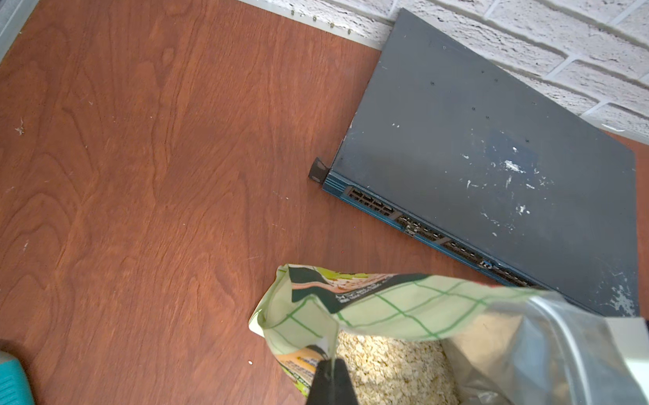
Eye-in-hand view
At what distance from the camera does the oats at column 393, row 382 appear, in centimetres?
Maybe 23.0 cm.
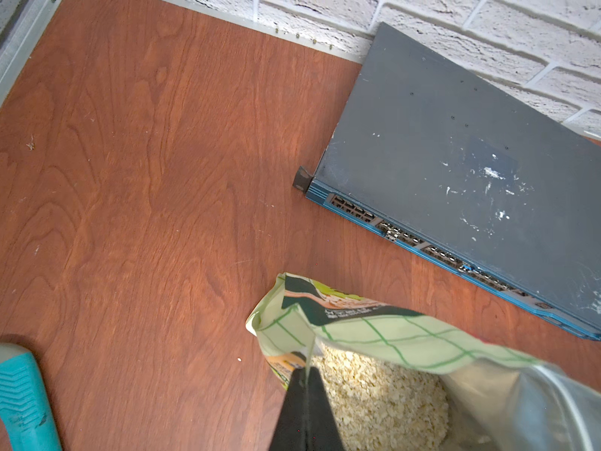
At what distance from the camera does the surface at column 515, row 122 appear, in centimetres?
Maybe 37.8 cm.
